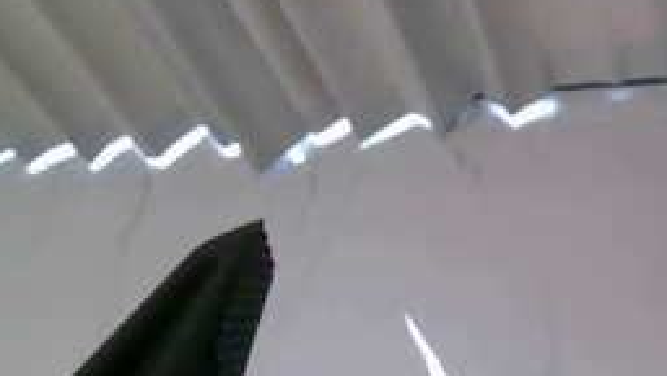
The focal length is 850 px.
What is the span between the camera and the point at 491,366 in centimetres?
130.9

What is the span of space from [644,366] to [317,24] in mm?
913

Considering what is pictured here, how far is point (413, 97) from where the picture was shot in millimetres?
1763

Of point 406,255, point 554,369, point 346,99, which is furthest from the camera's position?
point 346,99

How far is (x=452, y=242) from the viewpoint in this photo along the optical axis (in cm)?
153.9

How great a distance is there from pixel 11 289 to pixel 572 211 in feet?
4.009

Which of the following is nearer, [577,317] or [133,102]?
[577,317]

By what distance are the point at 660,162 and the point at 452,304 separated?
46.3 cm

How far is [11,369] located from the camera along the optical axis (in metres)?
1.790

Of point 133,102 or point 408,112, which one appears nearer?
point 408,112

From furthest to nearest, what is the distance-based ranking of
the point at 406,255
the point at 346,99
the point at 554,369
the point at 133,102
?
the point at 133,102
the point at 346,99
the point at 406,255
the point at 554,369

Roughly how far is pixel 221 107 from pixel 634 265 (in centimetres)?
92.7

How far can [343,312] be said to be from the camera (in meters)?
1.532

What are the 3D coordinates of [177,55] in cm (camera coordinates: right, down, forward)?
(-28.8, -25.4, 178.9)

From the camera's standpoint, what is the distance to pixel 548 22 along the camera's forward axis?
1608mm

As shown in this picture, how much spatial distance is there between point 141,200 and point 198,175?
138 millimetres

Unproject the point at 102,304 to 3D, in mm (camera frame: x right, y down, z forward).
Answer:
(-449, 240, 1819)

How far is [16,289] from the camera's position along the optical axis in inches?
77.57

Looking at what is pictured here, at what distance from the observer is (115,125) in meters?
2.168

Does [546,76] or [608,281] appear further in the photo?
[546,76]

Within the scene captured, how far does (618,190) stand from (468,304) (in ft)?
1.127

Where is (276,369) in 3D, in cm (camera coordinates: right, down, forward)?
(-9.3, 31.8, 150.1)

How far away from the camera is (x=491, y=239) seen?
150.3cm
